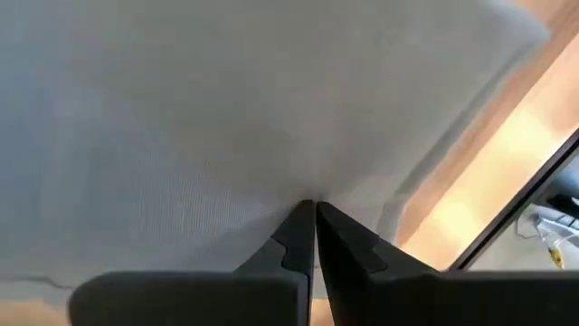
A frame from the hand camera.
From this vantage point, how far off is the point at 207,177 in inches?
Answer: 4.0 inches
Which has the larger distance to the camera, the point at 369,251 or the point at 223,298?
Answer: the point at 369,251
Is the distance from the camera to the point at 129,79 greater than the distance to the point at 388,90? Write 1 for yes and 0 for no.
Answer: 0
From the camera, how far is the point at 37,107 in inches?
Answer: 3.3 inches
